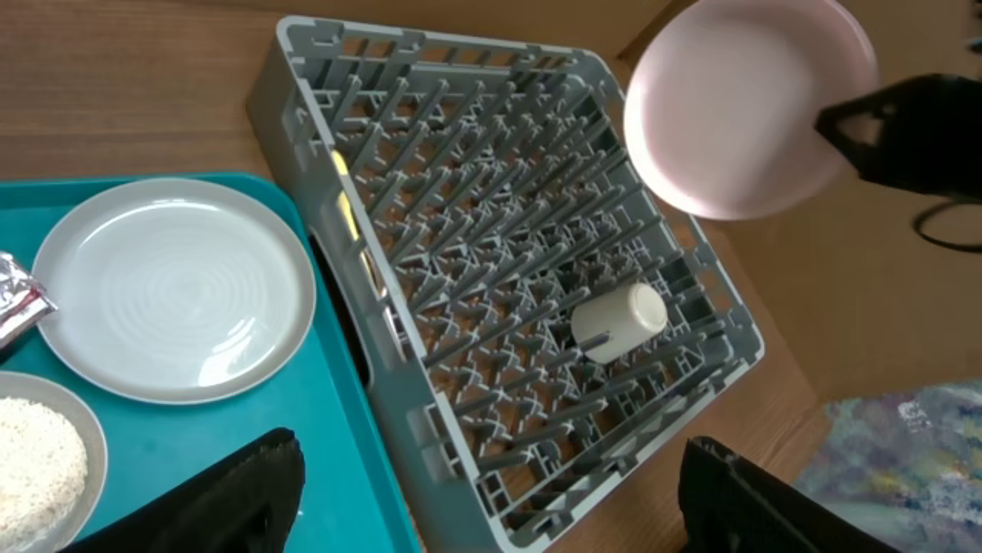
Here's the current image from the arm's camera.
Question: Suppose a grasp at the current spot misses the foil wrapper at (x=25, y=304). Seen from the camera, which side of the foil wrapper at (x=25, y=304) did the empty grasp land on, left or right?
Answer: right

Question: If the goal is to get the small grey-white bowl at (x=25, y=386) nearer the photo's vertical midline, should I tap its left or right side?
Answer: left

